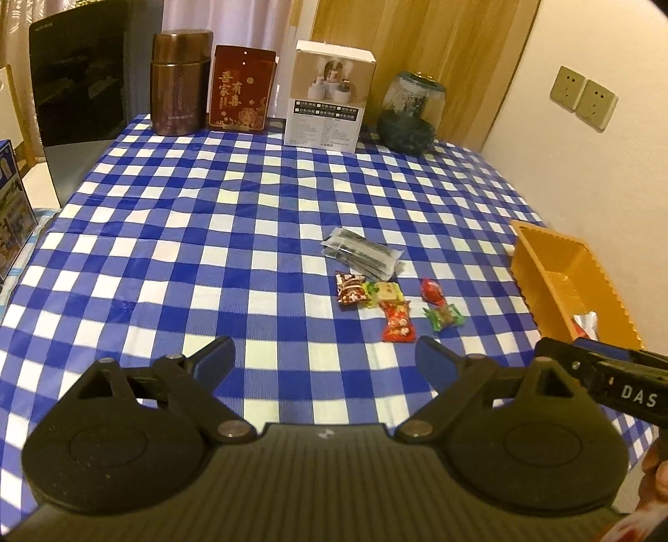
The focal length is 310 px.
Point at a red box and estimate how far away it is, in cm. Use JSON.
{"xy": [242, 90], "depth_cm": 48.3}
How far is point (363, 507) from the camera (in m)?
0.039
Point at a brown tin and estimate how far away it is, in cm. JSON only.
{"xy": [179, 84], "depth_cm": 43.6}
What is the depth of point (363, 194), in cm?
47.2
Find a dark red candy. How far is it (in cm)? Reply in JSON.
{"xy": [349, 289], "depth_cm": 32.1}
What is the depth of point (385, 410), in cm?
24.4
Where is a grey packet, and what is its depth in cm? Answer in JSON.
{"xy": [361, 253], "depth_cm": 34.7}
